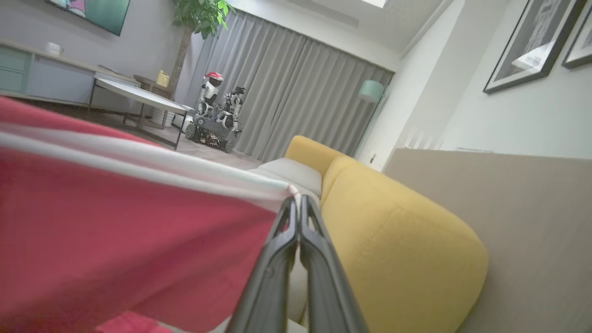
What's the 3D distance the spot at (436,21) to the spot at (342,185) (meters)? Around 2.282 meters.
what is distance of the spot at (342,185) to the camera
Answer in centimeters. Around 112.8 centimeters.
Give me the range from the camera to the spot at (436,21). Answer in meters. Around 2.199 meters.
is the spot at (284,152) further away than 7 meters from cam No.
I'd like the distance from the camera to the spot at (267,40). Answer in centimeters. Around 357.5 centimeters.
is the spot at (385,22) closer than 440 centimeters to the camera Yes.
